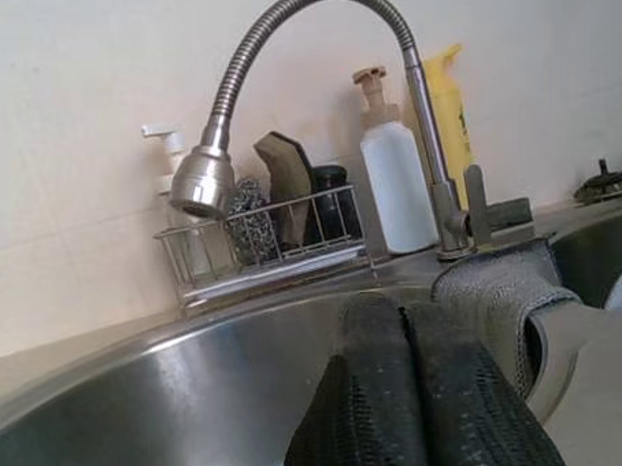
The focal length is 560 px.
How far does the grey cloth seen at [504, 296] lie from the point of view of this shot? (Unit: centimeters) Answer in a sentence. The grey cloth seen at [504, 296] is at a depth of 36.1cm.
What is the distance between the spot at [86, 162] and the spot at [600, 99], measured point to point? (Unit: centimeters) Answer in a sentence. The actual distance between the spot at [86, 162] and the spot at [600, 99] is close to 59.4cm.
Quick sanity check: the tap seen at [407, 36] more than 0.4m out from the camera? Yep.
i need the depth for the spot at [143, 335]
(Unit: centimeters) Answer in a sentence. The camera is separated from the spot at [143, 335] by 54.0cm.
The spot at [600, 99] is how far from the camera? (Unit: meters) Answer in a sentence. The spot at [600, 99] lies at roughly 0.652m from the camera.
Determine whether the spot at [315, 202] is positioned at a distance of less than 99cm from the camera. Yep.
